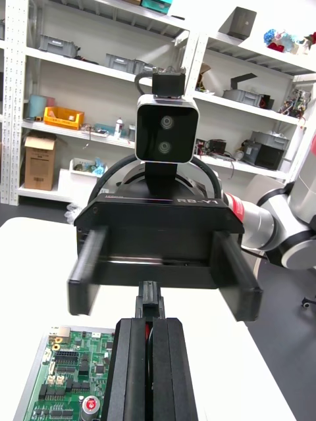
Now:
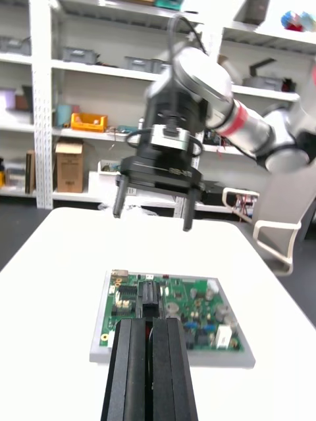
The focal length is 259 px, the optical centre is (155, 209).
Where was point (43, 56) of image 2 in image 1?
[17, 42]
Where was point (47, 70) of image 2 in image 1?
[21, 57]
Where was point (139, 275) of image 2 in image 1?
[84, 332]
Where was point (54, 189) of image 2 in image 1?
[20, 185]
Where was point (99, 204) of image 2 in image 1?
[69, 204]
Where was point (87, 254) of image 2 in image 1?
[39, 280]
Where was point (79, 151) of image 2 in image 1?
[51, 147]
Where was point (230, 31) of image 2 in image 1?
[215, 42]
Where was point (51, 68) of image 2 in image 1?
[26, 56]
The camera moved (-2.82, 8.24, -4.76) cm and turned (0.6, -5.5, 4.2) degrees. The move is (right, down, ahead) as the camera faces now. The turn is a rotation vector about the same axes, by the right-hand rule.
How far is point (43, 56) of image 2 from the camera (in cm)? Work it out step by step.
Same point in image 1: (17, 42)
Lens distortion: too large to triangulate
Estimated depth ≈ 215.1 cm
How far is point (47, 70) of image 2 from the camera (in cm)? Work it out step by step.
Same point in image 1: (21, 57)
Lens distortion: small
Corrected for the turn = (21, 57) rotated by (-0.6, 5.5, -4.2) degrees = (42, 76)
Disparity in y = 76 - 70 = 6 px, too small to triangulate
Estimated depth ≈ 218.7 cm
